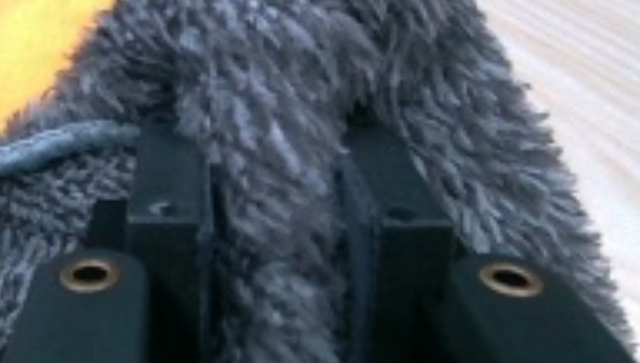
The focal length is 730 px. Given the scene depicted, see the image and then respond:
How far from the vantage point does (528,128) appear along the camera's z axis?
4.01 inches

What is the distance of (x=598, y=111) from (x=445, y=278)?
0.201 m

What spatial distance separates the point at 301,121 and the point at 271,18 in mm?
12

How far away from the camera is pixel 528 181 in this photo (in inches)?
4.03

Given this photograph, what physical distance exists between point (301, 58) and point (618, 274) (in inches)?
6.74

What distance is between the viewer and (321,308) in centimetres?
7.9

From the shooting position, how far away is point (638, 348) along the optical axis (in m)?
0.213

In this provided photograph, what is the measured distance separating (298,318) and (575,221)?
4.7 centimetres

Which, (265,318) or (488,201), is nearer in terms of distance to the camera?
(265,318)

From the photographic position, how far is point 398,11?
0.088 metres

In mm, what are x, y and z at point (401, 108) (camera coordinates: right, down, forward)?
(10, -10, 95)

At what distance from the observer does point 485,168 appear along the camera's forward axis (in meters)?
0.100

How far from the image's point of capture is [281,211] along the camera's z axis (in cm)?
7.8

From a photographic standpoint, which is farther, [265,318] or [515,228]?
[515,228]

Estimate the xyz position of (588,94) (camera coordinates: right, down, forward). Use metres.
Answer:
(0.088, -0.030, 0.262)

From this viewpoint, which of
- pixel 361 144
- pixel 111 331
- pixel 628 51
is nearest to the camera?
pixel 111 331

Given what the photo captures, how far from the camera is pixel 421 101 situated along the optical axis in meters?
0.096

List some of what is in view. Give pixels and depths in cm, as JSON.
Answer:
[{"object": "cloth", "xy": [315, 21], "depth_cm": 8.1}]
